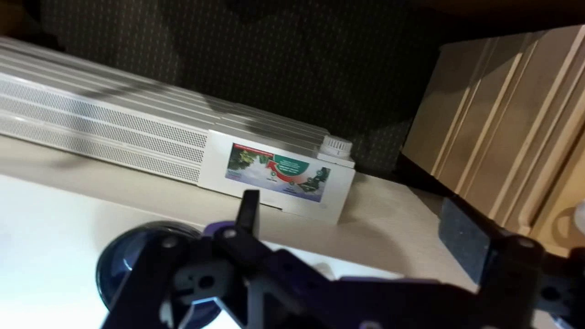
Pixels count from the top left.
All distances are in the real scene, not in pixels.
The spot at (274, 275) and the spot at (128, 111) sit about 0.65 metres from each other.
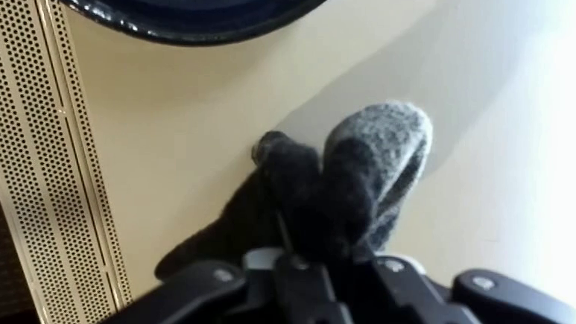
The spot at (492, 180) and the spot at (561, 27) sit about 0.10 metres from each other.
